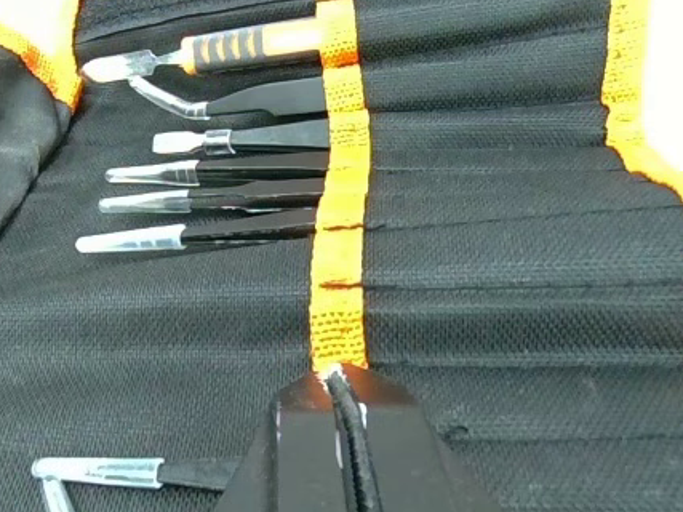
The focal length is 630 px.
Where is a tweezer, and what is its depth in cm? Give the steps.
Pixel: (304, 135)
Edges: (152, 143), (328, 134)
Apparent size = sqrt((328 - 152)**2 + (143 - 134)**2) = 176 px
Actual size ~ 4.9 cm
Distance from the camera = focal length * actual size / apparent size = 630 * 4.9 / 176 = 17.5 cm
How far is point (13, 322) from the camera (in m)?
0.136
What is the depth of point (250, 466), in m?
0.073
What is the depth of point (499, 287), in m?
0.116
